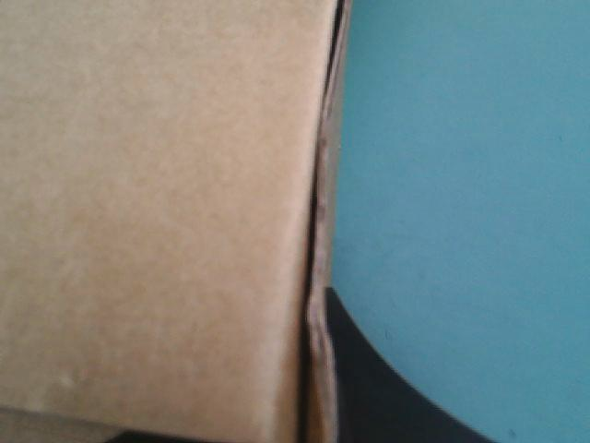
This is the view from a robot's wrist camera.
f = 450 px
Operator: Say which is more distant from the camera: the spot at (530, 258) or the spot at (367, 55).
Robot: the spot at (367, 55)
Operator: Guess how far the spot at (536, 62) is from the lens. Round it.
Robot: 0.29 m
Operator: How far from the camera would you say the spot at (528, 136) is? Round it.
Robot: 0.27 m
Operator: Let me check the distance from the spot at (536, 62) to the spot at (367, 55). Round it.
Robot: 0.11 m
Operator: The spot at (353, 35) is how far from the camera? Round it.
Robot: 0.31 m
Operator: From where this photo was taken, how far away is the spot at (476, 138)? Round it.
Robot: 0.28 m
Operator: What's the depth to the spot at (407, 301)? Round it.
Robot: 0.25 m
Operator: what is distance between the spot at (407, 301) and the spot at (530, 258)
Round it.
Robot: 0.07 m
